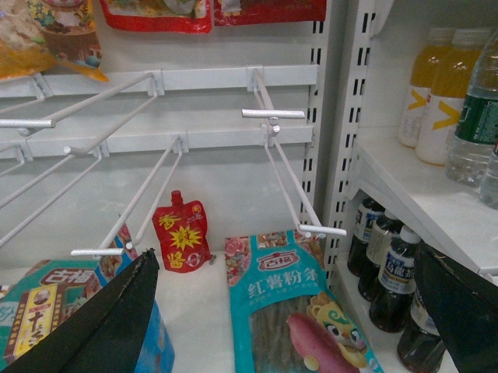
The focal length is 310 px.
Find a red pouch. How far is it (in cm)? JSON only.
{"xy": [180, 224], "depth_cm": 57.9}
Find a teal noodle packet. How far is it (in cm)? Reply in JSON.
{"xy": [292, 328], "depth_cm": 45.1}
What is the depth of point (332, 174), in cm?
63.5
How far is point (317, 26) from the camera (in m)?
0.489
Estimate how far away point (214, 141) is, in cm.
52.7
